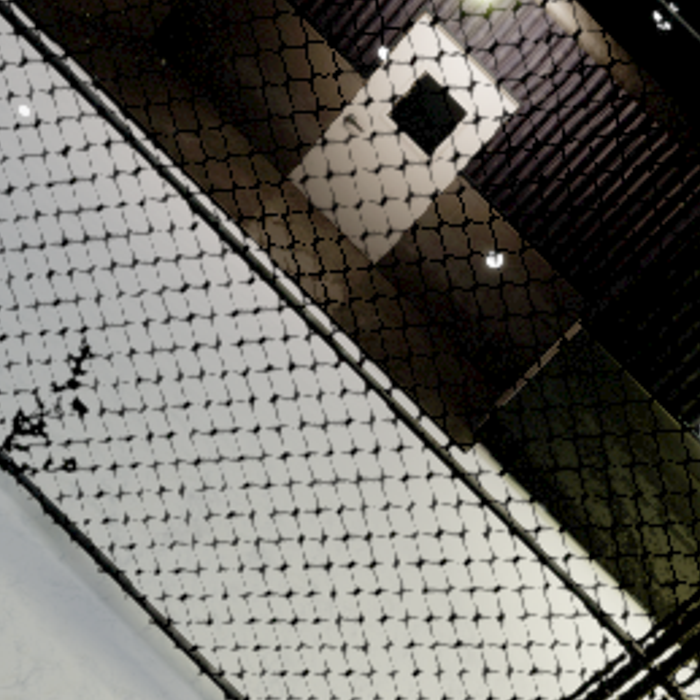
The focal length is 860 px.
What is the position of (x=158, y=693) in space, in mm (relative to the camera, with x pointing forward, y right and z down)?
(3421, -726, 1348)

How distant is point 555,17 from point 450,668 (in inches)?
275

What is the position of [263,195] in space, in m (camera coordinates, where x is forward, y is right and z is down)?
(9.47, -0.85, -1.60)

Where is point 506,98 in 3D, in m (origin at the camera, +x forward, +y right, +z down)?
(9.76, 1.82, -2.81)

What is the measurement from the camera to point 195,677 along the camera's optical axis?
3602mm

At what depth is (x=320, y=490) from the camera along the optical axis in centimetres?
550

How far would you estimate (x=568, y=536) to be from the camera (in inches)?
322

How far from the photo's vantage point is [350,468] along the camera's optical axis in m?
6.03

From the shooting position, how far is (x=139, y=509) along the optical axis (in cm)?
420

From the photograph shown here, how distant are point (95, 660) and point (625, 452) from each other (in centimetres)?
576

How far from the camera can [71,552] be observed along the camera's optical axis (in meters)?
3.70

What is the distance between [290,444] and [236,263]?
2.33m

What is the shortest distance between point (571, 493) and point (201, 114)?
231 inches

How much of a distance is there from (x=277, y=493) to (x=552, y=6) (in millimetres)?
5979

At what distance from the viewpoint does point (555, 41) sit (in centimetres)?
947

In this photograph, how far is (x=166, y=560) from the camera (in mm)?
4036

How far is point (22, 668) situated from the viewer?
3.12m
